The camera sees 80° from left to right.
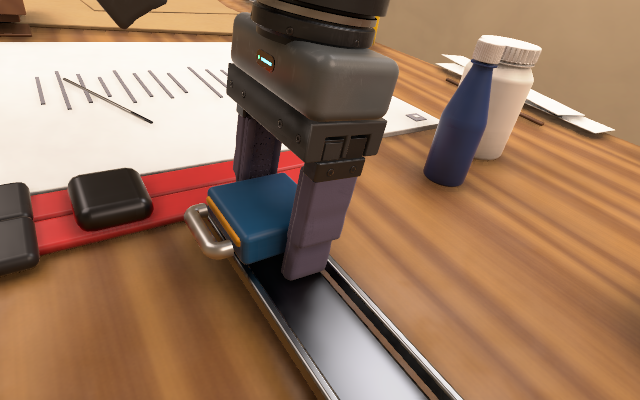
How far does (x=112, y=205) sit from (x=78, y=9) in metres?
0.759

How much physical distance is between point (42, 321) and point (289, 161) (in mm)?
229

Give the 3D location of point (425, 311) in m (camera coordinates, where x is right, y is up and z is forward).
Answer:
(0.069, -0.073, 0.252)

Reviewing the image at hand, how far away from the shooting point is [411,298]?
0.260 metres

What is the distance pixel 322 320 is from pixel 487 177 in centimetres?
29.6

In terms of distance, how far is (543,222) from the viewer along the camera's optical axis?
366mm

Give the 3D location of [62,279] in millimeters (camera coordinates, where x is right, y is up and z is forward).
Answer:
(-157, -48, 234)

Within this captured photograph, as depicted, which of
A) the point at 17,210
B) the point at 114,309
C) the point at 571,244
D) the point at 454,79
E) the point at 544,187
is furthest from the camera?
the point at 454,79

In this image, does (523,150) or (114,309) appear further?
(523,150)

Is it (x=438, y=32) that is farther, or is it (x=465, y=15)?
(x=438, y=32)

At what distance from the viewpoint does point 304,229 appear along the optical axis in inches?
8.21

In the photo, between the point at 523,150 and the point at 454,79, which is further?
the point at 454,79

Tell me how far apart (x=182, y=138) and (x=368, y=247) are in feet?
0.732

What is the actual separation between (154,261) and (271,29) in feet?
0.554

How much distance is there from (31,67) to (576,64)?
54.60 inches

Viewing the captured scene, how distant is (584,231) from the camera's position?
0.362m

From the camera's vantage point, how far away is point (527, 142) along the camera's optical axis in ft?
1.767

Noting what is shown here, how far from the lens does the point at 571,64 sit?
1204 millimetres

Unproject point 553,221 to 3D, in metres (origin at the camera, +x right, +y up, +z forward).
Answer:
(0.226, -0.021, 0.370)

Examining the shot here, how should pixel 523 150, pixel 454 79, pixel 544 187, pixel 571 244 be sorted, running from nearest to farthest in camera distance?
pixel 571 244, pixel 544 187, pixel 523 150, pixel 454 79

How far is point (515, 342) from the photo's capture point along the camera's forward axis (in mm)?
241

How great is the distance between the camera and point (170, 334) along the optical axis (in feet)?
0.698

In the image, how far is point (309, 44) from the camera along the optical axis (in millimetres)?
171
